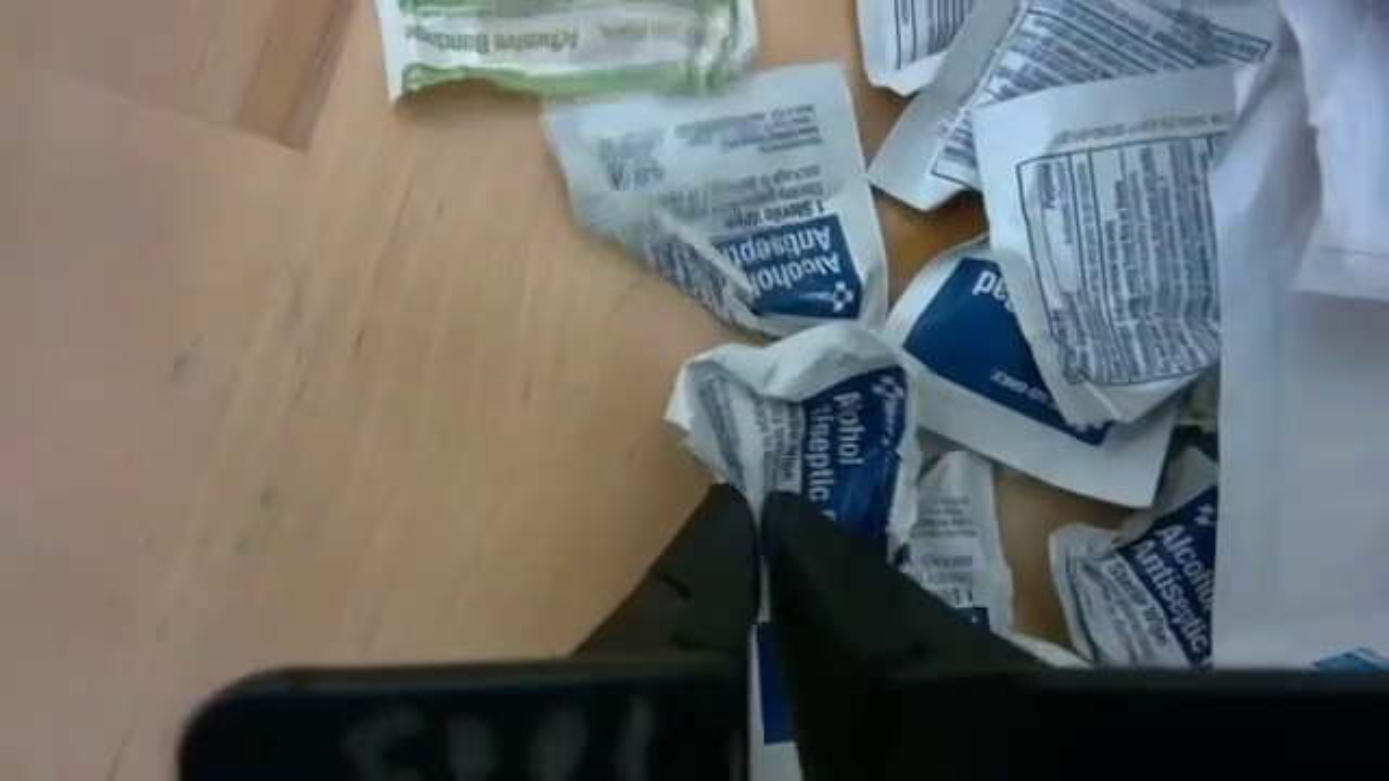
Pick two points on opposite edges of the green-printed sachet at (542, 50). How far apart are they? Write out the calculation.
Physical size ≈ 5.4 cm
Edge pixels: (383, 50), (754, 50)
Apparent size = 754 − 383 = 371 px
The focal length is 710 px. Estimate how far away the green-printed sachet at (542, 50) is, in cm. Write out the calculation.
Depth = focal length × physical size ÷ apparent size = 710 × 5.4 ÷ 371 = 10.3 cm
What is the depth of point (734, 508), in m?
0.097
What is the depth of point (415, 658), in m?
0.100
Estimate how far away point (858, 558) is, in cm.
8.1
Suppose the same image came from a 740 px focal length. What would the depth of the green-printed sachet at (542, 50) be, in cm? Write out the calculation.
Depth = focal length × physical size ÷ apparent size = 740 × 5.4 ÷ 371 = 10.8 cm
